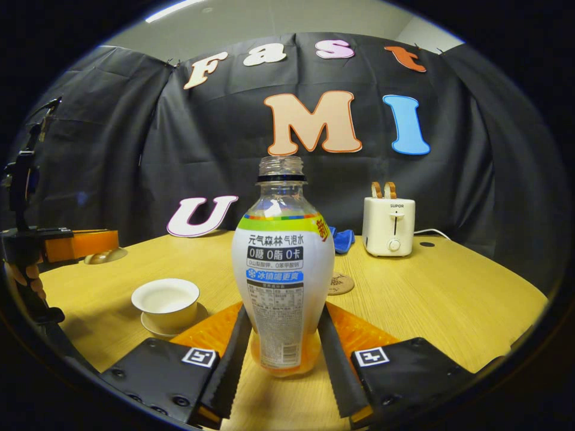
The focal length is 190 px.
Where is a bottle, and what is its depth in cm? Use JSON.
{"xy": [283, 246], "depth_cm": 9.0}
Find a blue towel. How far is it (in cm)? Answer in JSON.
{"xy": [344, 238], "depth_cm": 61.6}
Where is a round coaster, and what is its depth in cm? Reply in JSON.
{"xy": [341, 283], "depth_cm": 33.7}
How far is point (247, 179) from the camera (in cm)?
82.9
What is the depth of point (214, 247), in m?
0.59
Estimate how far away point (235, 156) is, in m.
0.81
